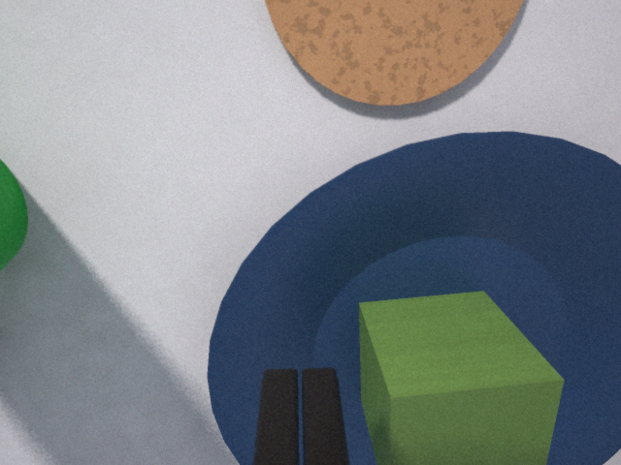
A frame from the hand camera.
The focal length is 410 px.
<question>Tell me how far into the scene the spot at pixel x=81, y=348 sits, measured from the camera.</question>
<answer>Somewhere near 7.1 inches.</answer>
<question>the depth at the spot at pixel x=44, y=208?</question>
<answer>I'd estimate 6.2 inches.</answer>
<question>I'd like to know the distance between the plate located at x=429, y=243 and the cube located at x=453, y=384.</question>
<answer>Around 2.3 inches.</answer>
